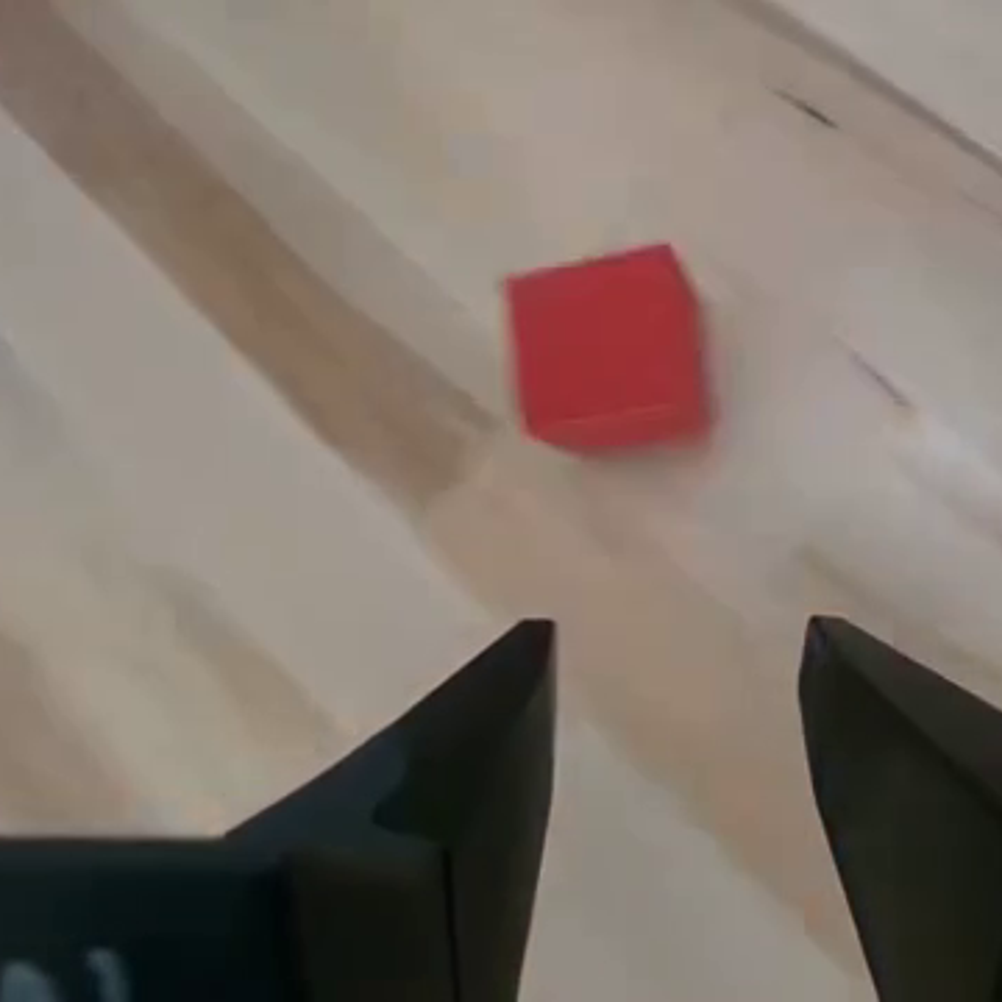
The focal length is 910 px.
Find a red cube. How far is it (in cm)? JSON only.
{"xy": [605, 346], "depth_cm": 15.6}
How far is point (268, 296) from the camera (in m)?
0.214
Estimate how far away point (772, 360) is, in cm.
17.5
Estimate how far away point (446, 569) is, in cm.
19.3
